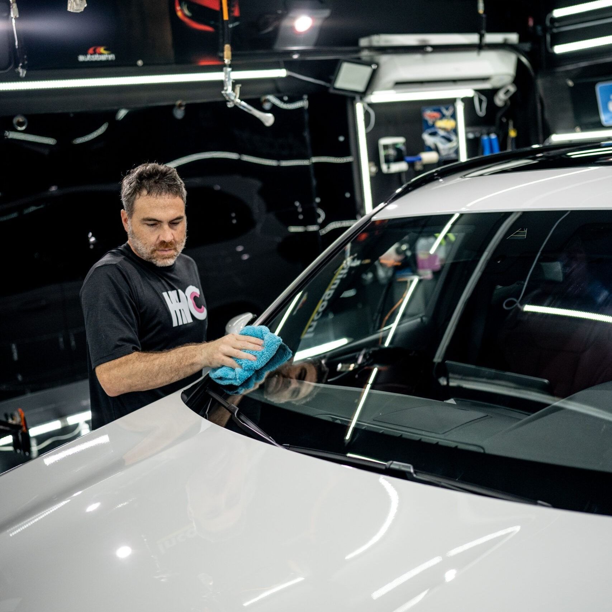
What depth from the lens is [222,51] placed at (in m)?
3.82

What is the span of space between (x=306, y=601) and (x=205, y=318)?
141cm

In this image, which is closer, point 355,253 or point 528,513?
point 528,513

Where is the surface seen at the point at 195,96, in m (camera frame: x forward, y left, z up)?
(3.96, 0.67, 1.26)

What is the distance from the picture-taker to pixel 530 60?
534 cm

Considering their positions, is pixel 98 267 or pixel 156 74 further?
pixel 156 74

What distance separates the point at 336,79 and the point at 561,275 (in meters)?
3.05

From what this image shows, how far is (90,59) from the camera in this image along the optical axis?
3.42m

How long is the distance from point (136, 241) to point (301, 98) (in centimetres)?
258

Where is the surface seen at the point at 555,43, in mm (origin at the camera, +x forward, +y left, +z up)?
(5215, -1988, 2090)

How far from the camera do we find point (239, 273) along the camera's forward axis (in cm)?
423

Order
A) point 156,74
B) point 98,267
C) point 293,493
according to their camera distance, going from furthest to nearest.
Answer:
point 156,74 → point 98,267 → point 293,493

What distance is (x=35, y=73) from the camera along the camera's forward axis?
10.9 feet

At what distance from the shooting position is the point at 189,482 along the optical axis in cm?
146

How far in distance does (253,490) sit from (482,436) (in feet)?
1.76

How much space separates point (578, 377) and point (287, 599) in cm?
100

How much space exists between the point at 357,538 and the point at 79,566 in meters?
0.53

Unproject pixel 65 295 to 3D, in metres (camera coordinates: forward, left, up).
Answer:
(3.56, 1.31, 0.06)

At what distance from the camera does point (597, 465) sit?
132cm

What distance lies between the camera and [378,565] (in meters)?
1.12

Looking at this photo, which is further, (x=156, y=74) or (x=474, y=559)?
(x=156, y=74)

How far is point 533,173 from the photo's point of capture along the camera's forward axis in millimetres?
1810

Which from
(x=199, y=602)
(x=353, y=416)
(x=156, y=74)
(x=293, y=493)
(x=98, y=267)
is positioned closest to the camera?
(x=199, y=602)
